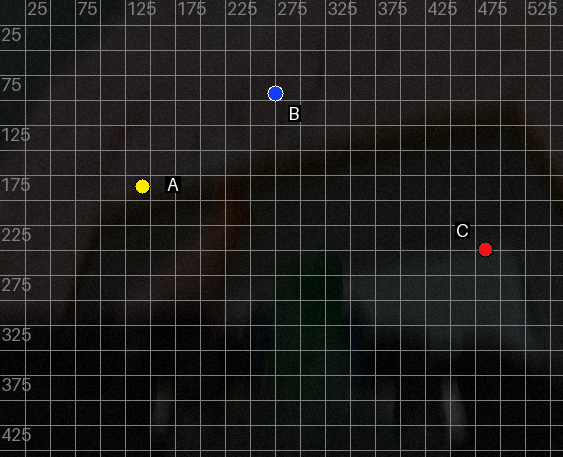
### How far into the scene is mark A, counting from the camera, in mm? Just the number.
400

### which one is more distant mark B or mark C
mark B

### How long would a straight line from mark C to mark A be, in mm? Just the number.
335

